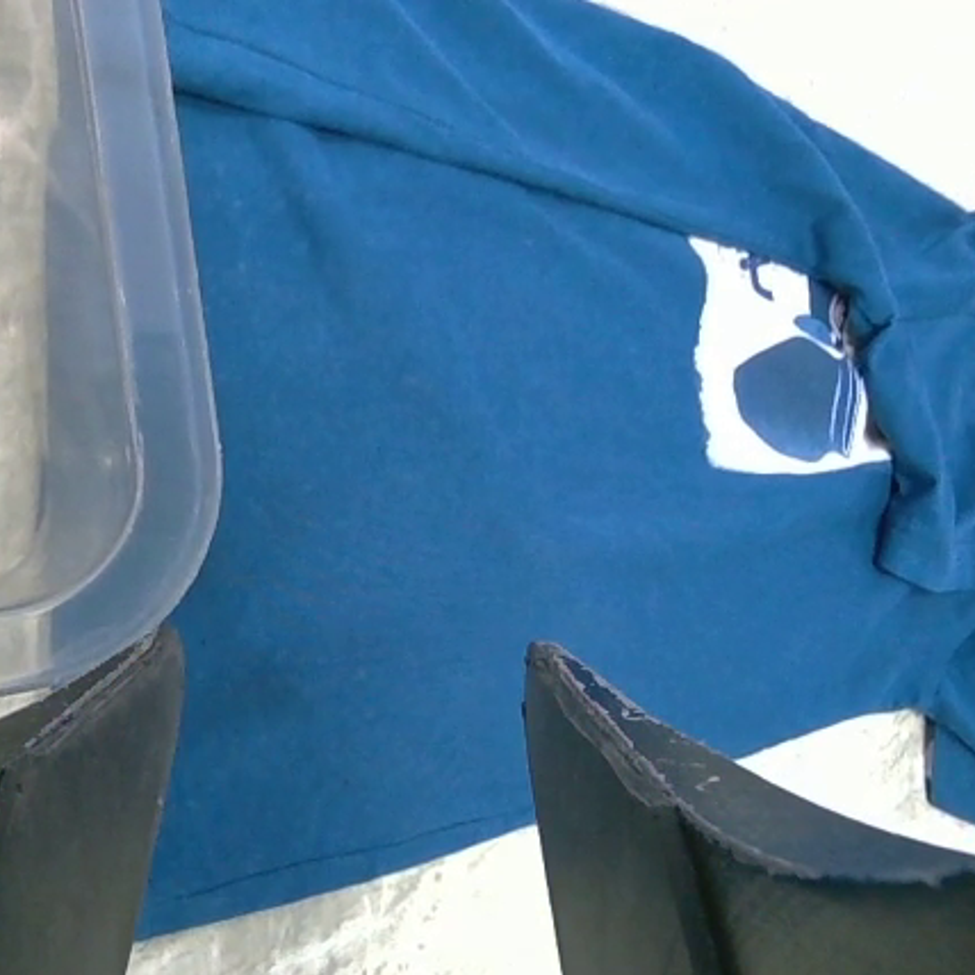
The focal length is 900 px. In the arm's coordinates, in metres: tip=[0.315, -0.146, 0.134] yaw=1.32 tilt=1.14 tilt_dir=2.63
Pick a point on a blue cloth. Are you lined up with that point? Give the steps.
Blue cloth: at (472, 215)
Spot straight below the gripper: (157, 683)
Gap right in the image ~ 0.100 m
Gap up in the image ~ 0.172 m
Image right, in the arm's axes = (cos(yaw), sin(yaw)) = (cos(1.32), sin(1.32)) = (0.248, 0.969)
Image up, in the arm's axes = (-sin(yaw), cos(yaw)) = (-0.969, 0.248)
Move = gap right * image right + gap up * image up = 0.100 * (0.248, 0.969) + 0.172 * (-0.969, 0.248) = (-0.142, 0.140) m
New position = tip + move = (0.315, -0.146) + (-0.142, 0.140) = (0.173, -0.006) m
Length of the move = sqrt((-0.142)**2 + 0.140**2) = 0.199 m
Lined up (within 0.02 m)? 0.199 >= 0.02, so no
